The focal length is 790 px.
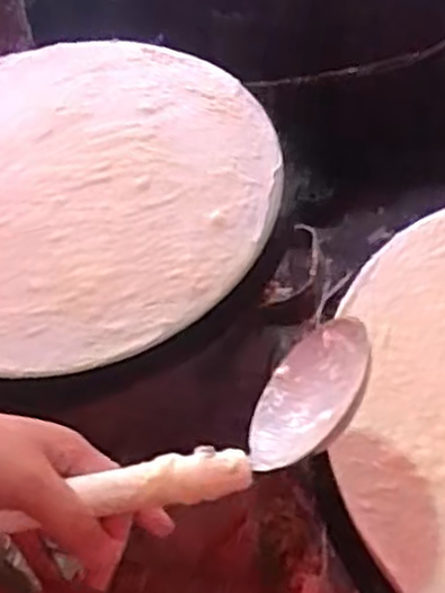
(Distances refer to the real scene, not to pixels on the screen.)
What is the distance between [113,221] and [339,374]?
26.9 cm

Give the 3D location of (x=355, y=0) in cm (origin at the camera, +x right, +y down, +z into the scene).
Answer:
(20.8, -46.3, 118.0)

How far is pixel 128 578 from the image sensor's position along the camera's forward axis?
52.37 inches

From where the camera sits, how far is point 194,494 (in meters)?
0.415

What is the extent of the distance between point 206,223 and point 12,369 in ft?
0.621

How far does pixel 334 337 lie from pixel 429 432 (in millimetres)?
102

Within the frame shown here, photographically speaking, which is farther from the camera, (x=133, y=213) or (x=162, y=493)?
(x=133, y=213)

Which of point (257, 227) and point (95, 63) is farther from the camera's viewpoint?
point (95, 63)

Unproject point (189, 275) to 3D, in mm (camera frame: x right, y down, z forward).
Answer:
(-26, -18, 628)

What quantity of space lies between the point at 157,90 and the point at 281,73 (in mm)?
581

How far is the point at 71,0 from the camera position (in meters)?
1.328

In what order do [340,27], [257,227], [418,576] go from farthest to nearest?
[340,27]
[257,227]
[418,576]

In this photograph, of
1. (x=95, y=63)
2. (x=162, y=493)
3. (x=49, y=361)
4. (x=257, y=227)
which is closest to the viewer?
(x=162, y=493)

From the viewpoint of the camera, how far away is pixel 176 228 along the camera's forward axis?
2.136 ft

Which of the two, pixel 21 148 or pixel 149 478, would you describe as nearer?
pixel 149 478

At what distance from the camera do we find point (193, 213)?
2.157 feet

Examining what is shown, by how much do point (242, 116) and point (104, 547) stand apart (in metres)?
0.445

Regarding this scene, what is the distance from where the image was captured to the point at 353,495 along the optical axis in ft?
1.661

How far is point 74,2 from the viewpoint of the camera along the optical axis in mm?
1330

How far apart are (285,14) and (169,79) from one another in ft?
1.808

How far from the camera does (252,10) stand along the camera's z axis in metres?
1.256

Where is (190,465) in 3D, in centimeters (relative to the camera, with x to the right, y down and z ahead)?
(-1.6, 8.6, 42.2)

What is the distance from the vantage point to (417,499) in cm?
50.1
